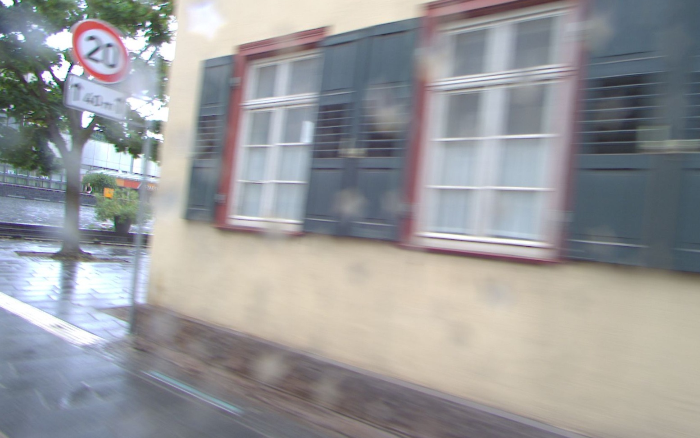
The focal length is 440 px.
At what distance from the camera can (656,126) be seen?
216 cm

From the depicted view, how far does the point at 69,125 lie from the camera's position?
11402mm

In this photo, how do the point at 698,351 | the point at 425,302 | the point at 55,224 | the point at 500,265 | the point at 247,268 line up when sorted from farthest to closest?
1. the point at 55,224
2. the point at 247,268
3. the point at 425,302
4. the point at 500,265
5. the point at 698,351

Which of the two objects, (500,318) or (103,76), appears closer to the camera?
(500,318)

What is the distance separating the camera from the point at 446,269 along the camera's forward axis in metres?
2.84

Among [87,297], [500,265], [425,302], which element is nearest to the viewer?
[500,265]

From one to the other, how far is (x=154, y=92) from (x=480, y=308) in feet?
13.6

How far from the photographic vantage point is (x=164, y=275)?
14.9 ft

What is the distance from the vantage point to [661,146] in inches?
85.0

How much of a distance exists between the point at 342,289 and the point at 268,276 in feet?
2.52

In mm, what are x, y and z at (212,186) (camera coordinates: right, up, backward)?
(-1247, 276, -4156)

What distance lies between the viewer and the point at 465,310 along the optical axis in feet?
8.85

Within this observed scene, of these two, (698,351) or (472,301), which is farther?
(472,301)

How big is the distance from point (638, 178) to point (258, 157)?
10.0ft

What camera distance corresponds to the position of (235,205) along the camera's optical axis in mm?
4196

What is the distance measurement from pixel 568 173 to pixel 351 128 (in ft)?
5.03

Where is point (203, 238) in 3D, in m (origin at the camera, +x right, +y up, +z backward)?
(-1.36, -0.18, -4.23)

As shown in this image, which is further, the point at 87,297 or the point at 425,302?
the point at 87,297

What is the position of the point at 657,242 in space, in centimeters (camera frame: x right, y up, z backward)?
(154, -11, -213)

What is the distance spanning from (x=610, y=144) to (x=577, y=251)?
0.57 metres

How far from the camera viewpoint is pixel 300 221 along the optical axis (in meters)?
3.60

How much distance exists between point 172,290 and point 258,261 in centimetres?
123

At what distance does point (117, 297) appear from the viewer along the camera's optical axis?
702 centimetres
